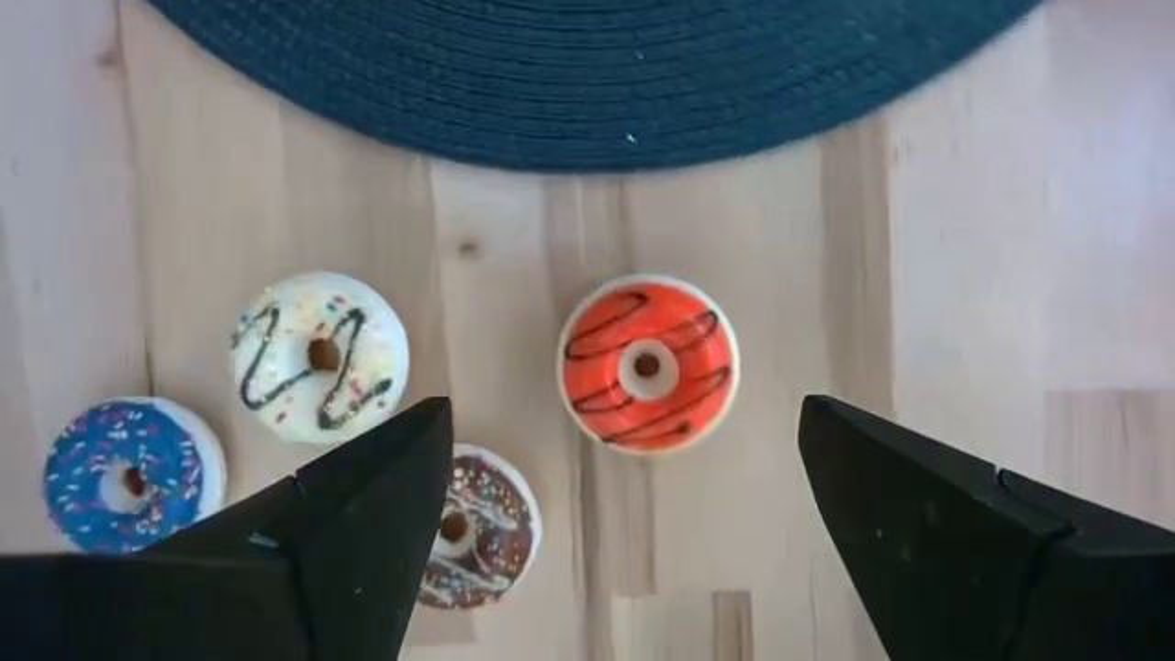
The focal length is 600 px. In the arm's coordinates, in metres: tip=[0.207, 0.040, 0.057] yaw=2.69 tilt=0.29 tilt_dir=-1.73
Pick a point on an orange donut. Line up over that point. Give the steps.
Orange donut: at (647, 364)
Going straight down, the gripper lands at: (642, 385)
Gap right in the picture ≈ 0.002 m
Gap up in the picture ≈ 0.005 m
Picture right, in the arm's axes = (cos(yaw), sin(yaw)) = (cos(2.69), sin(2.69)) = (-0.900, 0.436)
Picture up, in the arm's axes = (-sin(yaw), cos(yaw)) = (-0.436, -0.900)
Move = gap right × picture right + gap up × picture up = 0.002 × (-0.900, 0.436) + 0.005 × (-0.436, -0.900) = (-0.004, -0.004) m
Goal = tip + move = (0.207, 0.040) + (-0.004, -0.004) = (0.203, 0.036) m
Length of the move = √((-0.004)² + (-0.004)²) = 0.006 m
Lined up already (within 0.02 m)? 0.006 < 0.02, so yes
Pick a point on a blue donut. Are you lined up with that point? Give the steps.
Blue donut: at (134, 472)
Going straight down, the gripper lands at: (642, 385)
Gap right in the picture ≈ -0.145 m
Gap up in the picture ≈ -0.028 m
Picture right, in the arm's axes = (cos(yaw), sin(yaw)) = (cos(2.69), sin(2.69)) = (-0.900, 0.436)
Picture up, in the arm's axes = (-sin(yaw), cos(yaw)) = (-0.436, -0.900)
Move = gap right × picture right + gap up × picture up = -0.145 × (-0.900, 0.436) + (-0.028) × (-0.436, -0.900) = (0.143, -0.038) m
Goal = tip + move = (0.207, 0.040) + (0.143, -0.038) = (0.350, 0.002) m
Length of the move = √(0.143² + (-0.038)²) = 0.148 m
Lined up (within 0.02 m)? 0.148 ≥ 0.02, so no
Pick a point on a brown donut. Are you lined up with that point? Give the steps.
Brown donut: at (480, 524)
Going straight down, the gripper lands at: (642, 385)
Gap right in the picture ≈ -0.044 m
Gap up in the picture ≈ -0.039 m
Picture right, in the arm's axes = (cos(yaw), sin(yaw)) = (cos(2.69), sin(2.69)) = (-0.900, 0.436)
Picture up, in the arm's axes = (-sin(yaw), cos(yaw)) = (-0.436, -0.900)
Move = gap right × picture right + gap up × picture up = -0.044 × (-0.900, 0.436) + (-0.039) × (-0.436, -0.900) = (0.057, 0.016) m
Goal = tip + move = (0.207, 0.040) + (0.057, 0.016) = (0.264, 0.056) m
Length of the move = √(0.057² + 0.016²) = 0.059 m
Lined up (within 0.02 m)? 0.059 ≥ 0.02, so no
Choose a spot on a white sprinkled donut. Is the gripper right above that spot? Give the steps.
White sprinkled donut: at (316, 355)
Going straight down, the gripper lands at: (642, 385)
Gap right in the picture ≈ -0.092 m
Gap up in the picture ≈ 0.006 m
Picture right, in the arm's axes = (cos(yaw), sin(yaw)) = (cos(2.69), sin(2.69)) = (-0.900, 0.436)
Picture up, in the arm's axes = (-sin(yaw), cos(yaw)) = (-0.436, -0.900)
Move = gap right × picture right + gap up × picture up = -0.092 × (-0.900, 0.436) + 0.006 × (-0.436, -0.900) = (0.080, -0.046) m
Goal = tip + move = (0.207, 0.040) + (0.080, -0.046) = (0.287, -0.006) m
Length of the move = √(0.080² + (-0.046)²) = 0.092 m
Lined up (within 0.02 m)? 0.092 ≥ 0.02, so no
